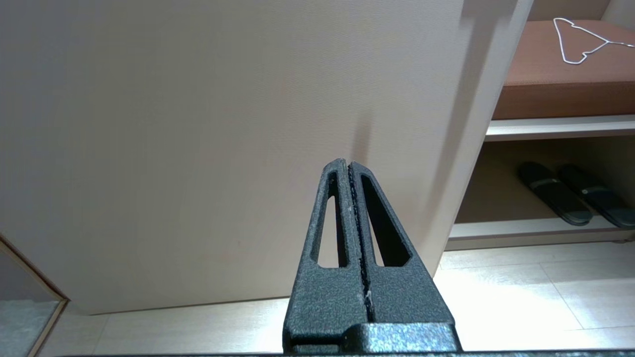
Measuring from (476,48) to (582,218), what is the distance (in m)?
0.787

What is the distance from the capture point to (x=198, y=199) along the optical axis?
24.23 inches

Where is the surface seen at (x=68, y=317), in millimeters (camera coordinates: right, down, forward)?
(-658, 357, 846)

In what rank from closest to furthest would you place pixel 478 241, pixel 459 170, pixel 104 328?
1. pixel 459 170
2. pixel 104 328
3. pixel 478 241

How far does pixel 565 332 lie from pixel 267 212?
806 millimetres

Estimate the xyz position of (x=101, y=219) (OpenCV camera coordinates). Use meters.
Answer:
(-0.421, 0.073, 0.626)

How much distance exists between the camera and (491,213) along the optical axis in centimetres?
101.3

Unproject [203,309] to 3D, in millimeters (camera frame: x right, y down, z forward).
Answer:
(-302, 337, 850)

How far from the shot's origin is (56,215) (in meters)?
0.608

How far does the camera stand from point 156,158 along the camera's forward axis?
54.8 centimetres

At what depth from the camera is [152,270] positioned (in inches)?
29.26

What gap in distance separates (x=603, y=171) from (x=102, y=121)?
1.388 metres

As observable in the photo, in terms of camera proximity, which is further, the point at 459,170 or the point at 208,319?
the point at 208,319

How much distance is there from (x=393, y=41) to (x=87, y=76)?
43.7 cm

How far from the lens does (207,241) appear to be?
69.5cm

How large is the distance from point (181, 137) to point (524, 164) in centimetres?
112.1

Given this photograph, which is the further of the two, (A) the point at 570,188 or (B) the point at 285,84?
(A) the point at 570,188

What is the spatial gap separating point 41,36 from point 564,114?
98.6 cm

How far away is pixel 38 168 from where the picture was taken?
53.9 cm

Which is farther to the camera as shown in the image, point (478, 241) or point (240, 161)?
point (478, 241)

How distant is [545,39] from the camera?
87.2 cm

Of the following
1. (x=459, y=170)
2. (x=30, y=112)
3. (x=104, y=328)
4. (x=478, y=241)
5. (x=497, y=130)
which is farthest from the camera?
(x=478, y=241)

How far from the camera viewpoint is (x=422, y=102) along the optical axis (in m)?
0.530
